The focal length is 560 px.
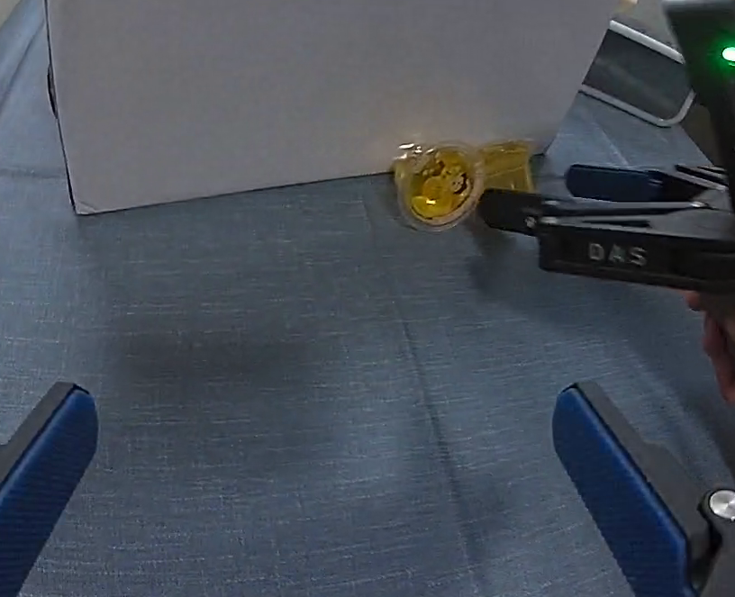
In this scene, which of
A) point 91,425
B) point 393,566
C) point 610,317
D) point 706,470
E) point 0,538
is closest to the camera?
point 0,538

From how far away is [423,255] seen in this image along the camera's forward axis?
0.857ft

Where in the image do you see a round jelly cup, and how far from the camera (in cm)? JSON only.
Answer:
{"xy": [437, 184], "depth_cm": 25.6}

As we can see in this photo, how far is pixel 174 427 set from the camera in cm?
18.4

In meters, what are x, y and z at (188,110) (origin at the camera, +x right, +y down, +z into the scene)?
(-0.072, -0.075, 0.206)

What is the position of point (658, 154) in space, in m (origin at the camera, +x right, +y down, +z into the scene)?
(0.233, -0.106, 0.385)

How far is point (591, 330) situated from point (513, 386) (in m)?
0.059

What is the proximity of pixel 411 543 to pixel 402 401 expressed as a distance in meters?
0.057

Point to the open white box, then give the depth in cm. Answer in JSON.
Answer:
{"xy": [322, 69], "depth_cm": 21.7}

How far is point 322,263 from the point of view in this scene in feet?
0.802

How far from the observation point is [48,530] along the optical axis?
0.271ft

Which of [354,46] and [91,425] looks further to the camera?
[354,46]

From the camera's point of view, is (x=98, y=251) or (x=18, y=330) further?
(x=98, y=251)

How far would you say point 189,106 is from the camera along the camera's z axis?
205mm

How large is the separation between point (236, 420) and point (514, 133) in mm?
226

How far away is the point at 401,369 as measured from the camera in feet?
0.726

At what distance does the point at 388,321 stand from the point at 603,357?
0.353 feet

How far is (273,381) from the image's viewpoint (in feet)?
0.673

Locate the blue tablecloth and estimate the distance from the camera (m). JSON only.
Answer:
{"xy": [251, 324], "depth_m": 0.217}

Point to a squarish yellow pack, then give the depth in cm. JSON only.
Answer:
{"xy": [512, 158], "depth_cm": 27.4}

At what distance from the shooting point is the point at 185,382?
0.641 ft
